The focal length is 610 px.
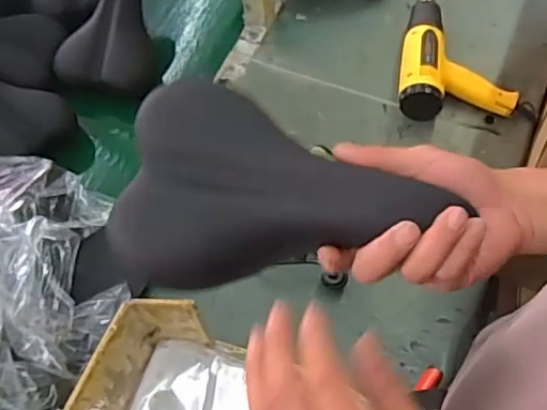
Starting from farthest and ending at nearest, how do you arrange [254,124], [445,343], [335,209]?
[445,343] > [254,124] > [335,209]

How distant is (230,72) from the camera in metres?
1.086

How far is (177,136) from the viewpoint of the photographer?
0.471 metres

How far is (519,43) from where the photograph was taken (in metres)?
1.062

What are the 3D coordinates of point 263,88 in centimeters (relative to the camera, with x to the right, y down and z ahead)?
(-1.3, -19.4, 105.3)

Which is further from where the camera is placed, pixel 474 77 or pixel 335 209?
pixel 474 77

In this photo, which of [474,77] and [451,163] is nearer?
[451,163]

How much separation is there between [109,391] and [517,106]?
75.6cm

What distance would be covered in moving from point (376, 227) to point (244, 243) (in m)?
0.096

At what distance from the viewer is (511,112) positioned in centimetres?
98.0

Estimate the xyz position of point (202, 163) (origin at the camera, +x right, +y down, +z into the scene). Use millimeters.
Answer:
(-50, -29, 455)

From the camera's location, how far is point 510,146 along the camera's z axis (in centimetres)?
96.8

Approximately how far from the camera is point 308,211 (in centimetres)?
42.9

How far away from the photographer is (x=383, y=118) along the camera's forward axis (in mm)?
1008

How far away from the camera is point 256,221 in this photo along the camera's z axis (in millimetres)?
435

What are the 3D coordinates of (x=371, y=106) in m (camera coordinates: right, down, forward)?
(0.167, -0.165, 1.029)

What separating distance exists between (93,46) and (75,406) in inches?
27.44

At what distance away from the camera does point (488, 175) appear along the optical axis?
0.438 metres

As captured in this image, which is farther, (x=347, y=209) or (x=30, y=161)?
(x=30, y=161)

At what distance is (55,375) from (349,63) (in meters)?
0.698

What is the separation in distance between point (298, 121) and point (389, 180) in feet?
1.945

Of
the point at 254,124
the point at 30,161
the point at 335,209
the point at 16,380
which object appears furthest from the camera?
the point at 30,161

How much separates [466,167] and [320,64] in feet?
2.253
